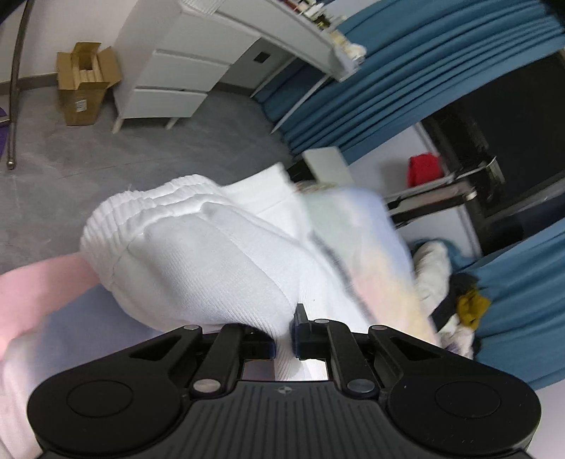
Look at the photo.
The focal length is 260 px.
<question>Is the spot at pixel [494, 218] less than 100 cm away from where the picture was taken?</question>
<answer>no</answer>
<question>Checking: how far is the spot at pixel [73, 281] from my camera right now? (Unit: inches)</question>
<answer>8.2</answer>
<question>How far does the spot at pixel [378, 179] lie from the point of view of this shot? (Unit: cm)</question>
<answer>179.3</answer>
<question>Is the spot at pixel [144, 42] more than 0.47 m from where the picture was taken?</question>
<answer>yes</answer>
